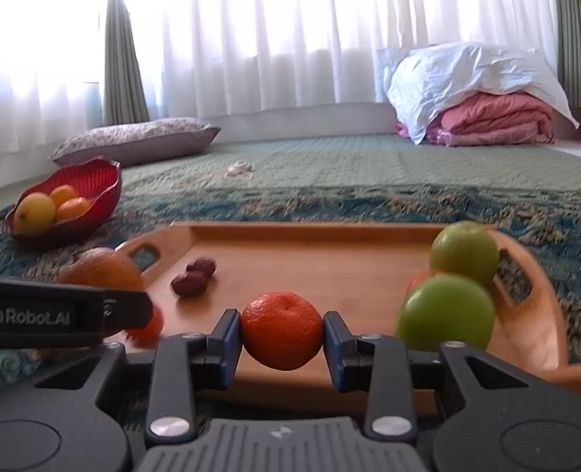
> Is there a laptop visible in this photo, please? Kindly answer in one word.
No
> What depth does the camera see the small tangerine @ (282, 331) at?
13 cm
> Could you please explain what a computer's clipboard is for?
It temporarily holds copied or cut content so that it can be pasted elsewhere.
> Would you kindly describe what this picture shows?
A black gripper holds a round orange fruit in front of a wooden tray with more fruit on it, with a bowl of fruit, bedding and curtains behind.
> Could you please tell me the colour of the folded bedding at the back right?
Pink
